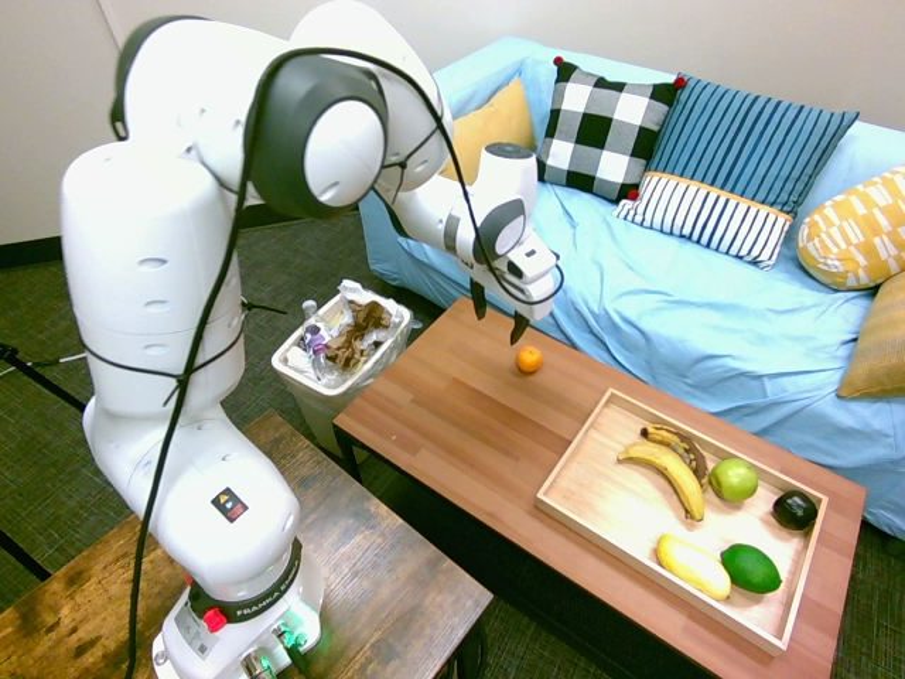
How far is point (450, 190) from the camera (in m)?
0.764
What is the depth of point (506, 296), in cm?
92.5
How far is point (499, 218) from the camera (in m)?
0.737
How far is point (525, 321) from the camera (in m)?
0.962
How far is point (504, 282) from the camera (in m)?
0.912
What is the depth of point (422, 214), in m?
0.766
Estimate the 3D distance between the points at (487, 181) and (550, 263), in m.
0.172
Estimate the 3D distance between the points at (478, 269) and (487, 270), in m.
0.023
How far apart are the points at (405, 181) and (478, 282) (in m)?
0.455
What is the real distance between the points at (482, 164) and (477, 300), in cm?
30.5
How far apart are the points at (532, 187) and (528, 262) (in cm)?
11.0
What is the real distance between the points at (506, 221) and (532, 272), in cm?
11.8
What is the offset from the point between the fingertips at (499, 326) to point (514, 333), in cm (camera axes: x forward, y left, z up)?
-4.9, -2.0, -1.3
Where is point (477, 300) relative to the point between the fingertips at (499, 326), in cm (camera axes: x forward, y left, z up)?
-0.5, 4.1, 4.6
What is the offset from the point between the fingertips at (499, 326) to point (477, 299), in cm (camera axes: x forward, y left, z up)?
-0.7, 4.1, 4.8
